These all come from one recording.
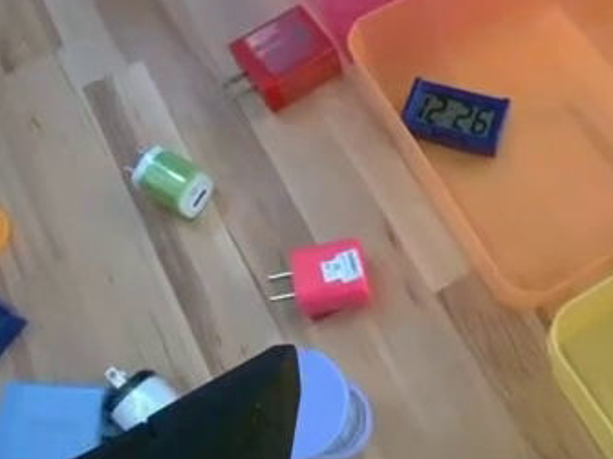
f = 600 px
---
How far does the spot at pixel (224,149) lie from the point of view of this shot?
Roughly 403 mm.
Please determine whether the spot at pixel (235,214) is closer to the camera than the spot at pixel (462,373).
no
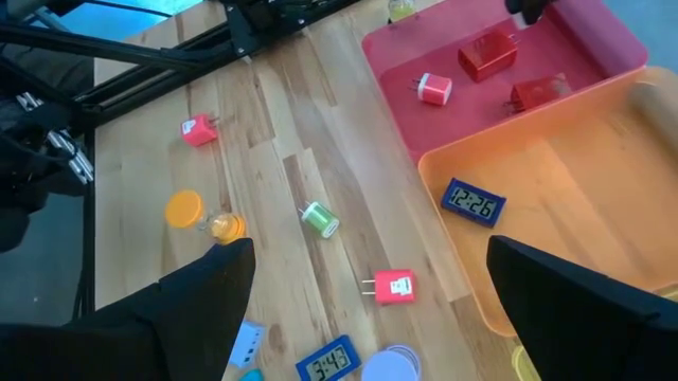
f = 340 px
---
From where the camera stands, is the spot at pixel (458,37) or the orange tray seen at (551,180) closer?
Pretty sure it's the orange tray seen at (551,180).
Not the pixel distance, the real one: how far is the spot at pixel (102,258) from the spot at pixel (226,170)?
Around 224 mm.
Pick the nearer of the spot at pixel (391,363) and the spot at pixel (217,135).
The spot at pixel (391,363) is in front.
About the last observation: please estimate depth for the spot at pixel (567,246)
Around 351 mm.
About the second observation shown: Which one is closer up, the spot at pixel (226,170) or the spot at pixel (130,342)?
That would be the spot at pixel (130,342).
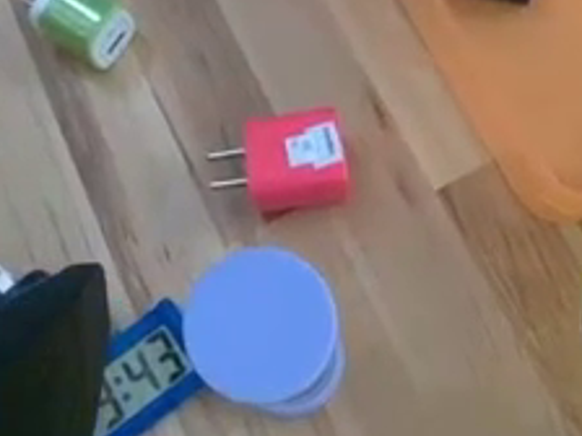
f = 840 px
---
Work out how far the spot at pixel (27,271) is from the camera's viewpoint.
I'd estimate 356 mm.
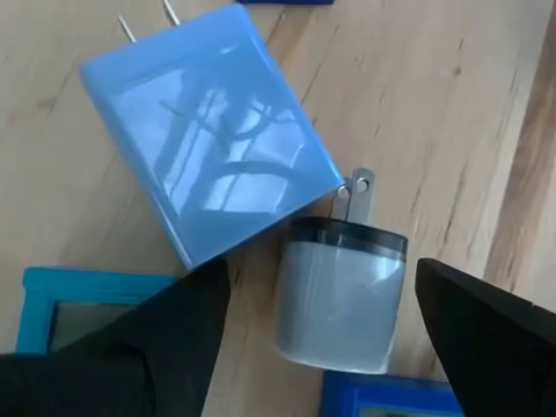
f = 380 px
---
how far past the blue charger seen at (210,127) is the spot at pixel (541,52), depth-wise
Just about 53 mm.
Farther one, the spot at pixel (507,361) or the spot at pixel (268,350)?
The spot at pixel (268,350), I'd say.
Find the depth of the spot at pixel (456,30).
Approximately 140 mm.
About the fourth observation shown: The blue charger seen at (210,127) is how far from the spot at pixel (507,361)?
About 80 mm, straight-line.
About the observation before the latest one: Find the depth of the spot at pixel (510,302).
The depth is 334 mm.
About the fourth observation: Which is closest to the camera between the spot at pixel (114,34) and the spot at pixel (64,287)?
The spot at pixel (64,287).
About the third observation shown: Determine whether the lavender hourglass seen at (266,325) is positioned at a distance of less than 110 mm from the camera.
no
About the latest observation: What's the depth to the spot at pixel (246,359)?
Looks like 110 mm.
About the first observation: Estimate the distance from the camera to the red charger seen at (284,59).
The depth is 389 mm.
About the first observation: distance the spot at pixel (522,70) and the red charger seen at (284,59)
Roughly 154 mm in a straight line.
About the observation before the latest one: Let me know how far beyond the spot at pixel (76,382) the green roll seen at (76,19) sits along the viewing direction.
Looks like 259 mm.
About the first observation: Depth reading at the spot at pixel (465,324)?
Roughly 323 mm.
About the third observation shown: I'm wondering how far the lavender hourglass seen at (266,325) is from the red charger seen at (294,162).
Best guess: 97 mm.
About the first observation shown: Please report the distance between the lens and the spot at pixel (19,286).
Roughly 395 mm from the viewpoint.
